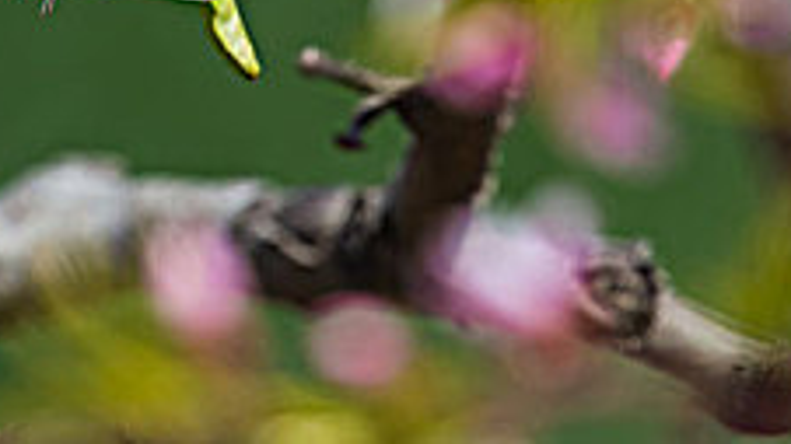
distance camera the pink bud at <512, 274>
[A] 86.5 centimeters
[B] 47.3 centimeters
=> [B] 47.3 centimeters
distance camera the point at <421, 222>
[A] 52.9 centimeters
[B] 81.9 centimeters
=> [A] 52.9 centimeters
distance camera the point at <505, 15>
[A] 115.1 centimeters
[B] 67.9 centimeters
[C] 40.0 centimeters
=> [C] 40.0 centimeters
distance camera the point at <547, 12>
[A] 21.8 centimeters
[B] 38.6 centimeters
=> [B] 38.6 centimeters
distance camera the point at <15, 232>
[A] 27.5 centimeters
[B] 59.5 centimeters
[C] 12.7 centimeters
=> [B] 59.5 centimeters
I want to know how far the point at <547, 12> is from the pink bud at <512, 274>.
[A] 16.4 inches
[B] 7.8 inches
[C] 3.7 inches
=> [C] 3.7 inches
